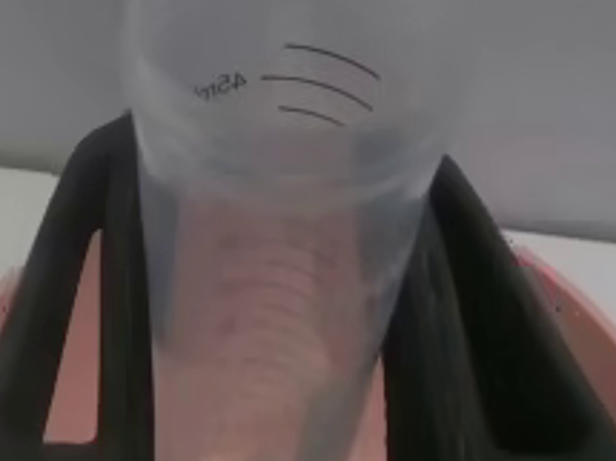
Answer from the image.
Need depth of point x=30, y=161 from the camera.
322 millimetres.

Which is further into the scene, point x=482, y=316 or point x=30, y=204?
Point x=30, y=204.

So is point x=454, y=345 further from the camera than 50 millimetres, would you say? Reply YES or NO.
YES.

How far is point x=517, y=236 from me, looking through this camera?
326 millimetres.

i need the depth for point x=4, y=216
308 millimetres.

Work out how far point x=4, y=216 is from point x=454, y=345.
246 millimetres.

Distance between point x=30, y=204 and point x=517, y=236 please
166 millimetres.

